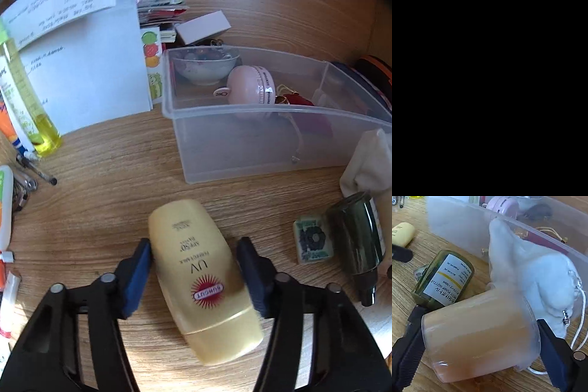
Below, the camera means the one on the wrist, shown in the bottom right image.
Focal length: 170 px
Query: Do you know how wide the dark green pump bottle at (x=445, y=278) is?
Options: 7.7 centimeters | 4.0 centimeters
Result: 4.0 centimeters
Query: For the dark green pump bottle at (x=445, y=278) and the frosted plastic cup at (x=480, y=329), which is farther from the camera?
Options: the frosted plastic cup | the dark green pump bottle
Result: the dark green pump bottle
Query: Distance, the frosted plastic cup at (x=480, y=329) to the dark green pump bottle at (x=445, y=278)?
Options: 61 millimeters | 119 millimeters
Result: 61 millimeters
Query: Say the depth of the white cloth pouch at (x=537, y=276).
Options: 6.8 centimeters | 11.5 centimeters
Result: 11.5 centimeters
